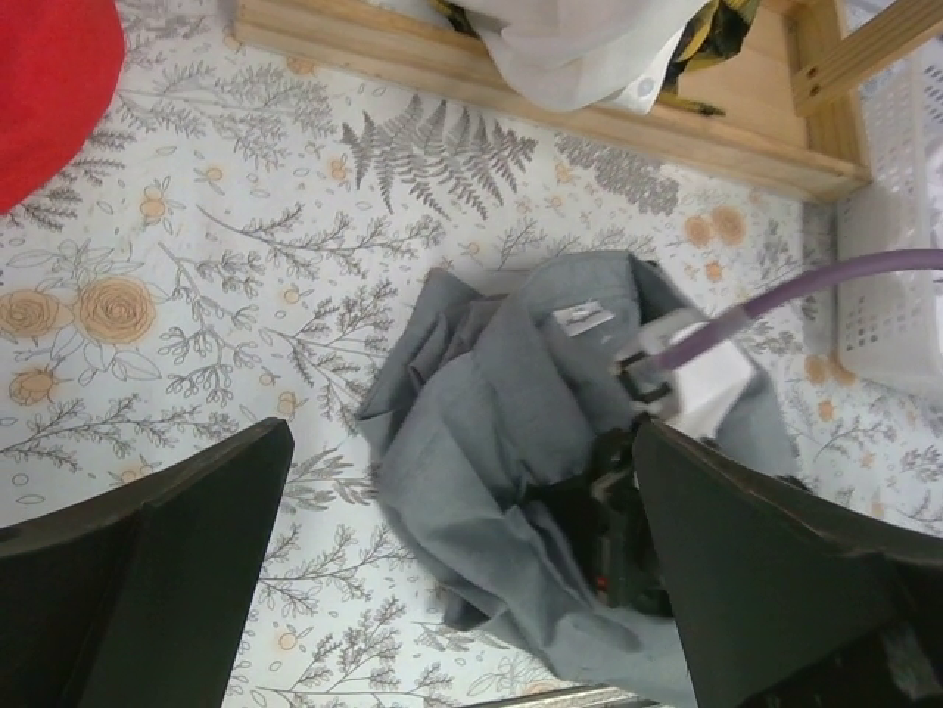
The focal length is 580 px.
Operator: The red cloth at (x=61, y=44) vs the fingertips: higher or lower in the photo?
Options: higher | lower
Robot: higher
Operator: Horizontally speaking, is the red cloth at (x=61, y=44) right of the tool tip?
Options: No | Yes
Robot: No
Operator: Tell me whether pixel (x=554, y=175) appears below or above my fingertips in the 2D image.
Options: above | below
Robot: above
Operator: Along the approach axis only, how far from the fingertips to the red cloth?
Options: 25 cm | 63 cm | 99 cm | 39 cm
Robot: 25 cm
